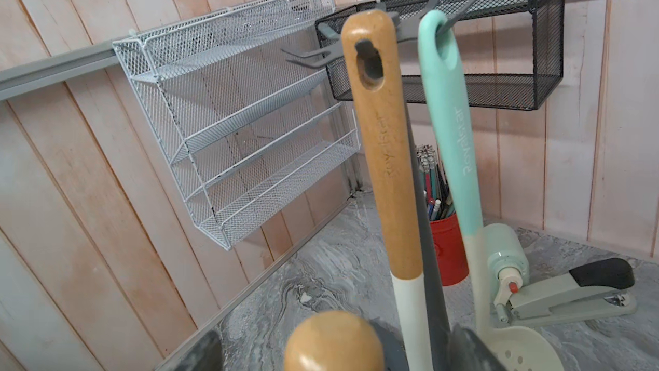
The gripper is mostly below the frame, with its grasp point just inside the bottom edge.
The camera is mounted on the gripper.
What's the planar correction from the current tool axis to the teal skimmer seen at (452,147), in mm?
Right 51 millimetres, up 17 millimetres
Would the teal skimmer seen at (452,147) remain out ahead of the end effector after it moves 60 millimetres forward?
Yes
